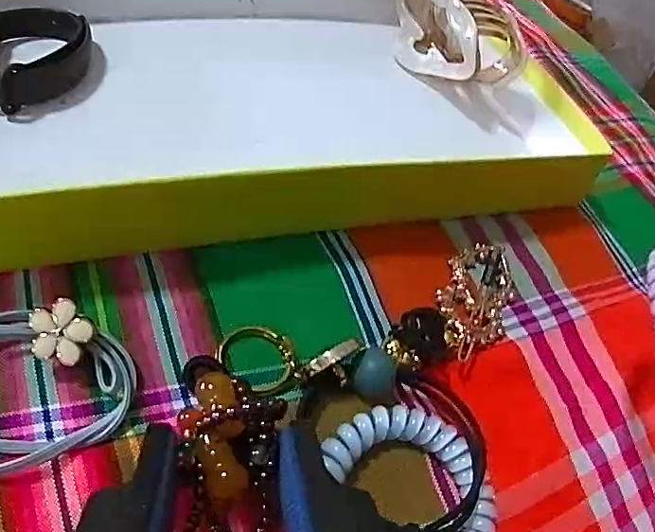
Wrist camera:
Q: Of the lime-green box @ (226, 207) and the cream flower @ (61, 333), which has the smaller depth?
A: The cream flower
Q: How much farther into the scene does the gold sparkly clip @ (477, 292) lie than the surface at (227, 473)? A rough figure will do.
A: Roughly 7 centimeters
Q: Say the depth of the surface at (211, 235). A rough figure will do.
A: Roughly 17 centimeters
Q: From the cream flower @ (61, 333), how far is the gold sparkly clip @ (477, 292)? A rough figure will do.
A: Roughly 13 centimeters
